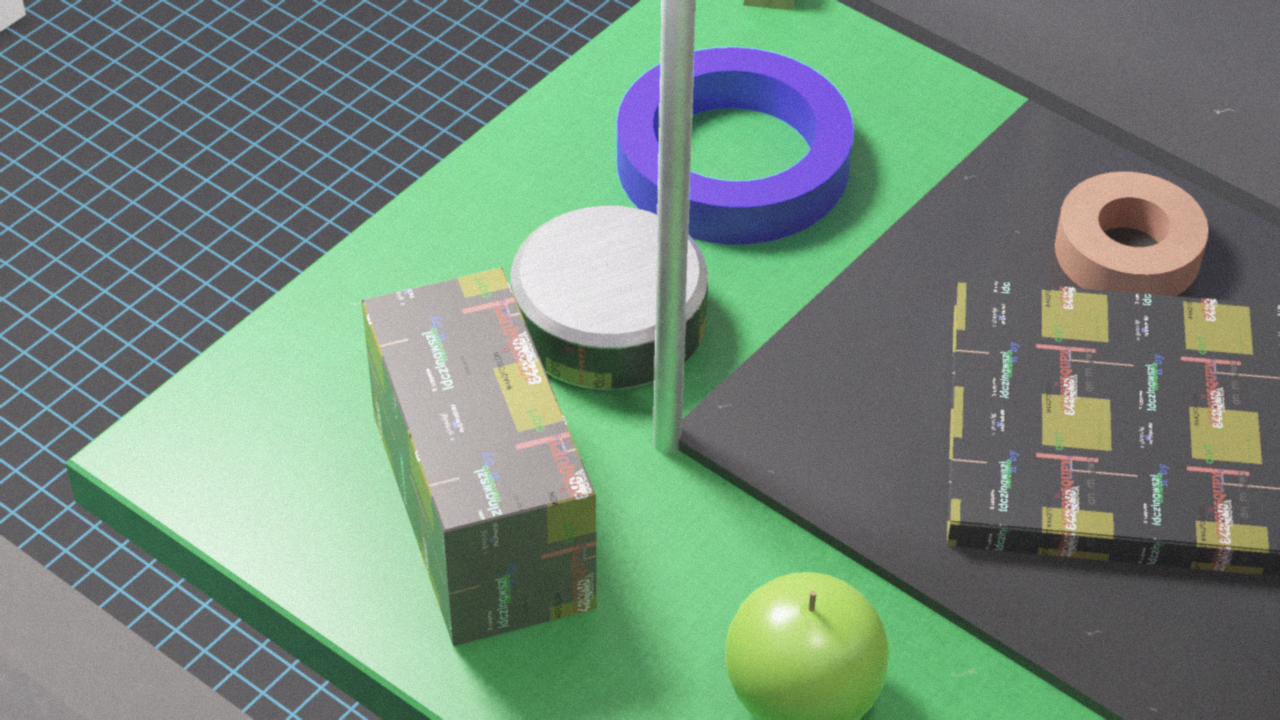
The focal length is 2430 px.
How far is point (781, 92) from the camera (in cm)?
114.9
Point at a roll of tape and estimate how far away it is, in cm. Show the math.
Position in the image: (1137, 211)
Edge pixels: (1058, 226), (1206, 238)
Apparent size = sqrt((1206 - 1058)**2 + (238 - 226)**2) = 148 px
Physical size ~ 6.5 cm
Depth = focal length * physical size / apparent size = 2430 * 6.5 / 148 = 106.7 cm
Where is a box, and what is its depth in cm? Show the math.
Position in the image: (481, 456)
Edge pixels: (426, 285), (542, 622)
Apparent size = sqrt((542 - 426)**2 + (622 - 285)**2) = 356 px
Physical size ~ 14.4 cm
Depth = focal length * physical size / apparent size = 2430 * 14.4 / 356 = 98.3 cm
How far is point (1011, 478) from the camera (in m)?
0.984
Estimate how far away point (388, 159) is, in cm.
231.4
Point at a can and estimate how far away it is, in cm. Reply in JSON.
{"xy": [600, 296], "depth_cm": 103.3}
